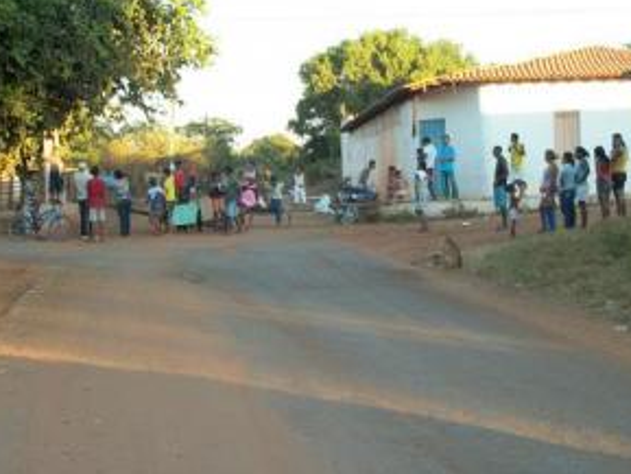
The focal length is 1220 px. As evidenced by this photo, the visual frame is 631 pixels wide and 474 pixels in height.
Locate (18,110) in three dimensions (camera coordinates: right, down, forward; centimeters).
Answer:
(-354, -151, 1463)

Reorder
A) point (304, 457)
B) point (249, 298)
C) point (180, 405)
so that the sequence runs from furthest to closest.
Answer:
point (249, 298) > point (180, 405) > point (304, 457)

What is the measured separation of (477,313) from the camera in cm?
1489

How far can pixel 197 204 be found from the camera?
32356mm

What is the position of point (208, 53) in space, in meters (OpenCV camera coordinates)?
(-1.71, -2.93, 19.55)

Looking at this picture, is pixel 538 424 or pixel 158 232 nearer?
pixel 538 424

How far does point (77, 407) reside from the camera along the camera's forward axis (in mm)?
9558

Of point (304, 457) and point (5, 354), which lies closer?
point (304, 457)

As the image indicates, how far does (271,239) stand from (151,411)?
65.4 feet

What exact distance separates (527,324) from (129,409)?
19.4 ft

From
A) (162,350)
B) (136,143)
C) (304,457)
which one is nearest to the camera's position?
(304,457)

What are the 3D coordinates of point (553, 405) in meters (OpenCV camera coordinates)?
(1.80, 1.27, 9.24)

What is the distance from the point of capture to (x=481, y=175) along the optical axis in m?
34.4

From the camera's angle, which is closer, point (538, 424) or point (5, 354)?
point (538, 424)

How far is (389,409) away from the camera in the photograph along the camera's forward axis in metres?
9.18

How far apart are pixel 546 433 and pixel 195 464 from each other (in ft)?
7.87

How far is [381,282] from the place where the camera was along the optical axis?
1875 centimetres

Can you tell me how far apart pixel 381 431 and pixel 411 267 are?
13021mm

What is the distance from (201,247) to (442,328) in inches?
548

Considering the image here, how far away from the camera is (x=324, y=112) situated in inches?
2711

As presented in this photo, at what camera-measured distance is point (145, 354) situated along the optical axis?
39.1ft

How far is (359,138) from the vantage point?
167 ft

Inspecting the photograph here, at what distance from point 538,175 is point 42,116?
2094 cm
